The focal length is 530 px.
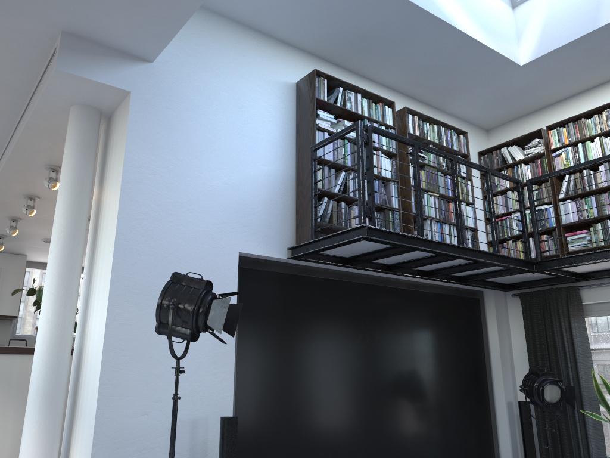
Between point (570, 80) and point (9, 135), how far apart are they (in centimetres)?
595

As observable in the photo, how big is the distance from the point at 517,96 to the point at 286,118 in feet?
9.52

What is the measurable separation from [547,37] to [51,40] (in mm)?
4515

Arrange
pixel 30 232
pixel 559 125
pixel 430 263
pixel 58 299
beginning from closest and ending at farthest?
1. pixel 58 299
2. pixel 430 263
3. pixel 559 125
4. pixel 30 232

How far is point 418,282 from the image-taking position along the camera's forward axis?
5.56m

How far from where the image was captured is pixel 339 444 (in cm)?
448

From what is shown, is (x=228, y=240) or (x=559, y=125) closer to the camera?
(x=228, y=240)

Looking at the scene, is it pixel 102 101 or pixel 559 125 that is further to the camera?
pixel 559 125

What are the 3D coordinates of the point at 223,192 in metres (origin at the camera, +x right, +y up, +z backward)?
(-0.66, 0.12, -4.24)

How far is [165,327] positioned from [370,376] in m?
2.43

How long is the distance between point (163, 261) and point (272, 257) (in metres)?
0.96

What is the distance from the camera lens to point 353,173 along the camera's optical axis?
482 cm

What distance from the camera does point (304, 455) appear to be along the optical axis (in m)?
4.24

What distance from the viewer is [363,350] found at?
16.0ft

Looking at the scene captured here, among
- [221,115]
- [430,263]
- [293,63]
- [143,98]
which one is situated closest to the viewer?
[143,98]

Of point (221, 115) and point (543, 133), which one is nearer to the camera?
point (221, 115)

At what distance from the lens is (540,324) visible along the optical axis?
5782mm

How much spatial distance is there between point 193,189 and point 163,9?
4.32 ft

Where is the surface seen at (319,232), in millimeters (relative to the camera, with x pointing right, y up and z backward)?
(130, -223, -4704)

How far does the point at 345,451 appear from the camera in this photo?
177 inches

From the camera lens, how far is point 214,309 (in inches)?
119

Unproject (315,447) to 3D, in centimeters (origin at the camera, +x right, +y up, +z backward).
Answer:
(9, -196, -432)

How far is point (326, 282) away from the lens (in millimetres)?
4811
